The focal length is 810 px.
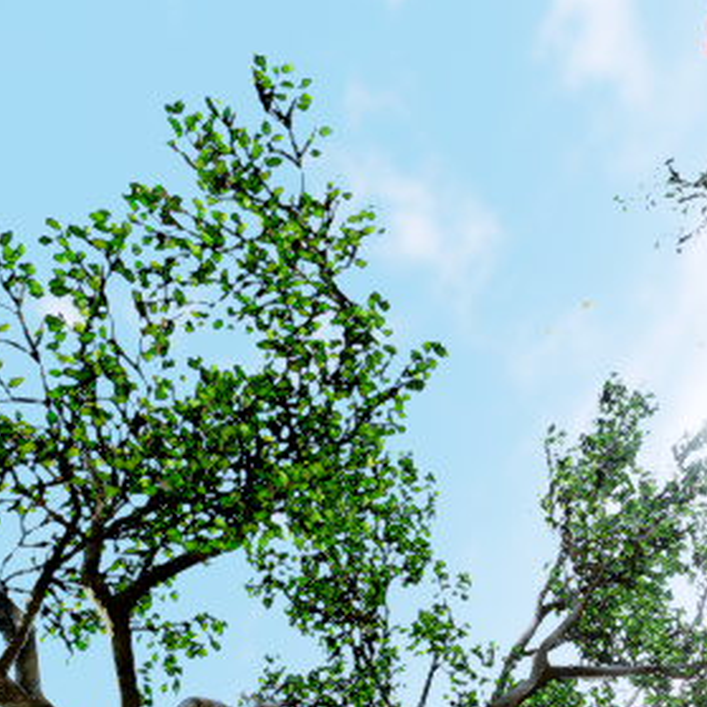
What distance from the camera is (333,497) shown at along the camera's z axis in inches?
401

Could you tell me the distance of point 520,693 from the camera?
8.17 meters

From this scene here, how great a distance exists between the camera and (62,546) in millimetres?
8488

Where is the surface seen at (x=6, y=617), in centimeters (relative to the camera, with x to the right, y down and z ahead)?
(-380, 306, 978)

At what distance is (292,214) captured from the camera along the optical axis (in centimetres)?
840

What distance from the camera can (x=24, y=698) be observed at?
849 cm

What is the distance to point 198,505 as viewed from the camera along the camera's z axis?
302 inches

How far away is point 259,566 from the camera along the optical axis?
42.7 feet

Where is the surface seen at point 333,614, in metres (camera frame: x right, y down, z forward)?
(-0.25, 4.72, 14.37)

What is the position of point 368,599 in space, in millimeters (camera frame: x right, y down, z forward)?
(368, 4366, 14020)

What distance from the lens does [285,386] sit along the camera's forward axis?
805 centimetres

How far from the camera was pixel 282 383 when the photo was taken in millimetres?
8036
